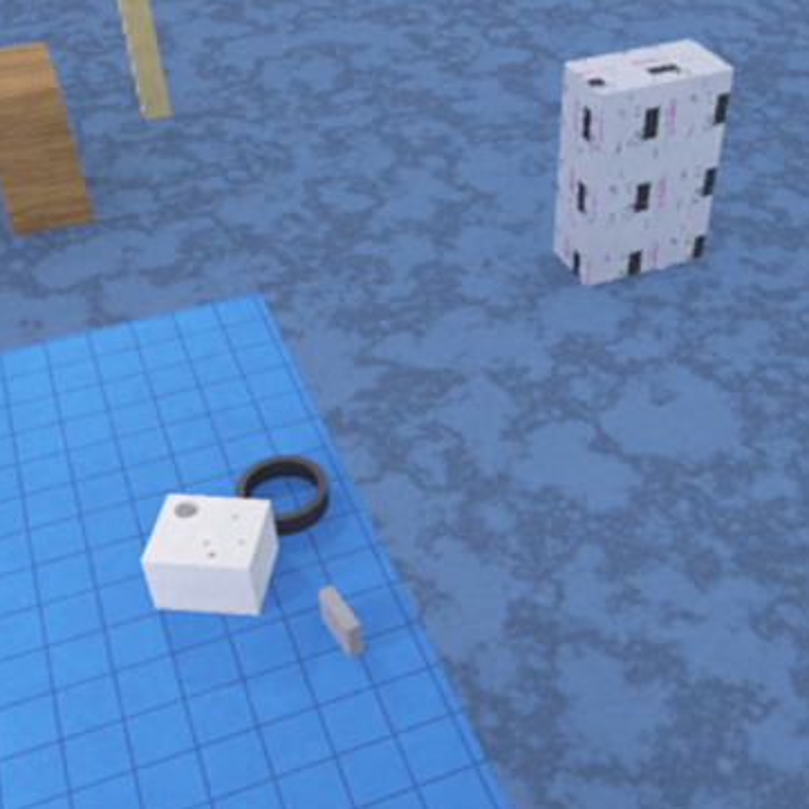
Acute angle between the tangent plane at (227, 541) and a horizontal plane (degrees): 0
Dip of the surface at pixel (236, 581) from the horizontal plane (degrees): 90
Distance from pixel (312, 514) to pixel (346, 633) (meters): 0.171
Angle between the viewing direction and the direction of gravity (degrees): 49
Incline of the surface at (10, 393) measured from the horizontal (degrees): 0
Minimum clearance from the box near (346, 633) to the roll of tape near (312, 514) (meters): 0.112
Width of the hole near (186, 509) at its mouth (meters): 0.024
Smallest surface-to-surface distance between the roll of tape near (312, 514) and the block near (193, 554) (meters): 0.014
